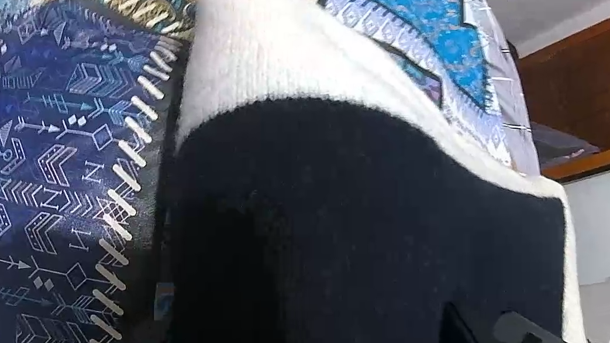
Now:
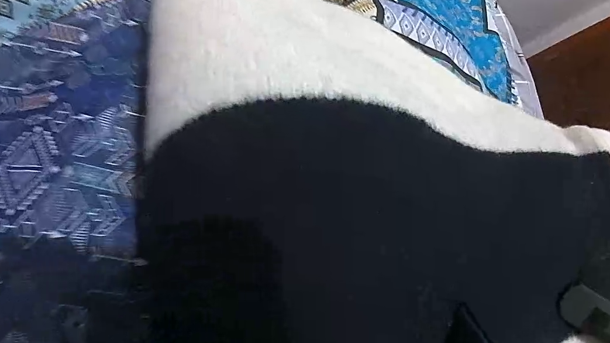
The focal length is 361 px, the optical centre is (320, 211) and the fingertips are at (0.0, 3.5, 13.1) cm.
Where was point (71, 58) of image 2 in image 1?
out of view
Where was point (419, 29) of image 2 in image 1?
[367, 20]
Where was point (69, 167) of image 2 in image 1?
out of view
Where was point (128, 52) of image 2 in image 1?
[37, 63]
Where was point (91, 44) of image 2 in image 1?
[9, 56]
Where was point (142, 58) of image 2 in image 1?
[46, 68]
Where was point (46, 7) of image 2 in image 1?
out of view
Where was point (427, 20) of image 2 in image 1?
[380, 11]
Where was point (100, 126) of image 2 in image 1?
out of view
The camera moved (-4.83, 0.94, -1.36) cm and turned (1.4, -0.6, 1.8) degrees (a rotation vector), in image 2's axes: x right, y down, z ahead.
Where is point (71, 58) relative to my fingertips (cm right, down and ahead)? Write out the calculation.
Match in image 1: out of view, so can't triangulate
Depth ≈ 12.4 cm
Right of the camera ≈ -11.3 cm
Down from the camera ≈ -6.9 cm
Offset = (right, down, depth) - fingertips = (-11.3, -6.9, 12.4) - (0.0, 3.5, 13.1) = (-11.3, -10.4, -0.7) cm
Between the fingers? no
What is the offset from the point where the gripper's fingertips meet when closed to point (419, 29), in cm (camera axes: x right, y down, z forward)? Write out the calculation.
Match in image 1: (367, 20)
Lens distortion: too large to triangulate
Depth ≈ 26.7 cm
Right of the camera ≈ 8.3 cm
Down from the camera ≈ -15.2 cm
Offset = (right, down, depth) - fingertips = (8.3, -15.2, 26.7) - (0.0, 3.5, 13.1) = (8.3, -18.7, 13.6) cm
Between the fingers? no
